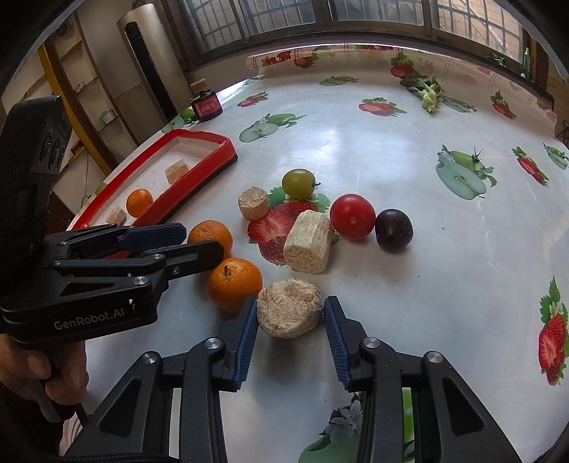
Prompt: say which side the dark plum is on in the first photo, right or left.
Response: right

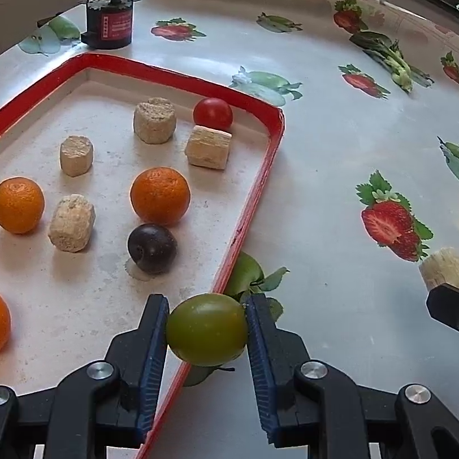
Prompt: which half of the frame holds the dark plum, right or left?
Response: left

